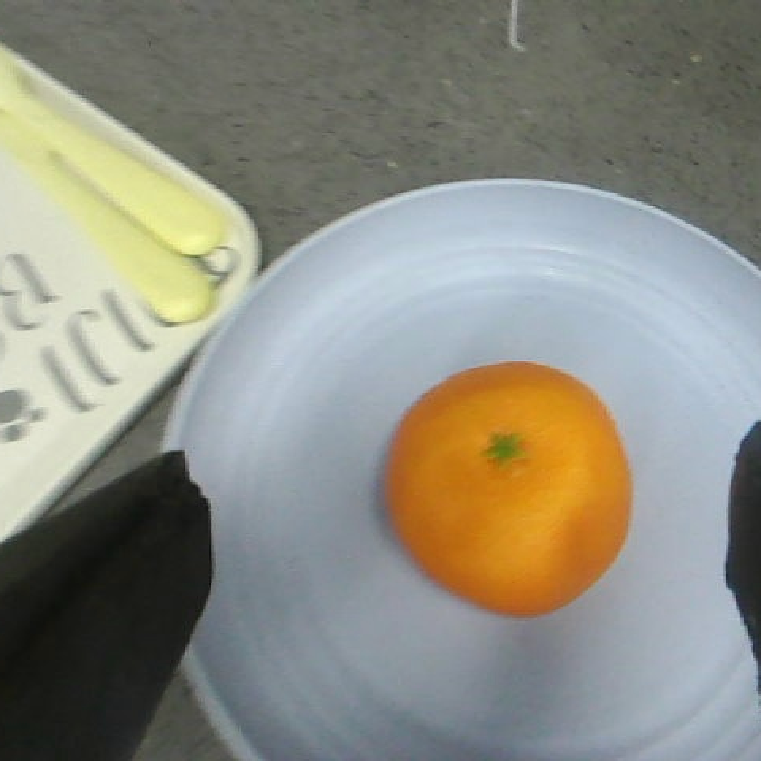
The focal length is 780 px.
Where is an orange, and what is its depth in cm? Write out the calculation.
Position in the image: (509, 476)
Endpoints: (508, 363), (508, 614)
Size in pixels = 614 - 363 = 251 px
Actual size ≈ 6.6 cm
Depth = focal length · actual size / size in pixels = 780 · 6.6 / 251 = 20.5 cm
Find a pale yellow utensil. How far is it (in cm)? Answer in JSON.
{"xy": [178, 292], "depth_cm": 27.5}
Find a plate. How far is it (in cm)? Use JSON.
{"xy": [330, 653], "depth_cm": 23.2}
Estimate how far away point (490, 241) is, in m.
0.28
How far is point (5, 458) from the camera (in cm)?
25.2
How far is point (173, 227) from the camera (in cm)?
28.5
